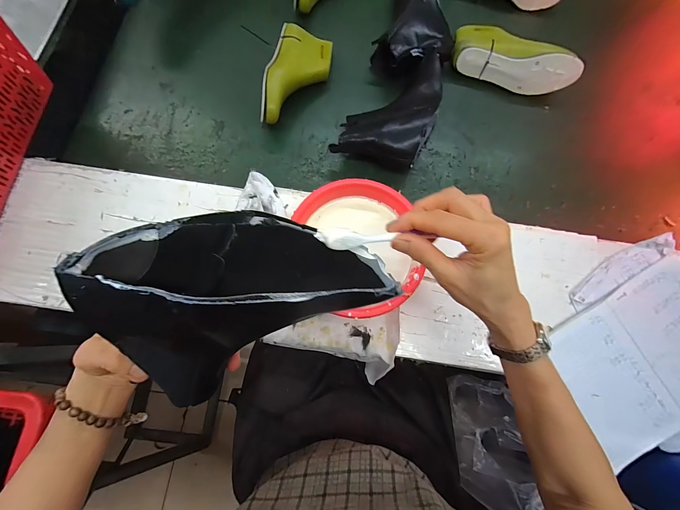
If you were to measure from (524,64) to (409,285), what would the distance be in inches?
19.95

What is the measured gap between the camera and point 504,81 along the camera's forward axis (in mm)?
586

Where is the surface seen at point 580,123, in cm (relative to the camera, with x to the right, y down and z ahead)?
(53.5, -29.2, 64.4)

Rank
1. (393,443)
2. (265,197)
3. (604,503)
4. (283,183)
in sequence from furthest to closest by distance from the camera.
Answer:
1. (283,183)
2. (265,197)
3. (393,443)
4. (604,503)

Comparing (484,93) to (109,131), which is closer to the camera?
(109,131)

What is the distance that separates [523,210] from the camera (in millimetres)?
535

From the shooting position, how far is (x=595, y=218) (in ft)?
1.739

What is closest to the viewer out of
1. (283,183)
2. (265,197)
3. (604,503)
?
(604,503)

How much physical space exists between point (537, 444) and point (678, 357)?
0.352 m

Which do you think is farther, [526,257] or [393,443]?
[526,257]

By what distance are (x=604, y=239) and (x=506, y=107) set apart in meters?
0.316

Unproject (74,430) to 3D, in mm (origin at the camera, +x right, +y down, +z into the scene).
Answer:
(-249, 164, 271)

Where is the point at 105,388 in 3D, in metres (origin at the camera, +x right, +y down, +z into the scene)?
(-0.228, 0.130, 0.281)

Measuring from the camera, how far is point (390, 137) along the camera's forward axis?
477 millimetres

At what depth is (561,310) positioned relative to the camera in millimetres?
460

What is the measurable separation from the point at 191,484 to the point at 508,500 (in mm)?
1044

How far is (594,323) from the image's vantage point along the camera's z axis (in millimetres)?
446

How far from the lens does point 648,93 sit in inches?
24.14

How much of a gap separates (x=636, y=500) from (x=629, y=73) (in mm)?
826

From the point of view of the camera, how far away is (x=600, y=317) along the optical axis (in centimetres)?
44.6

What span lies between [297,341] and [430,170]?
0.391 metres

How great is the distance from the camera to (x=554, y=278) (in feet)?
1.560
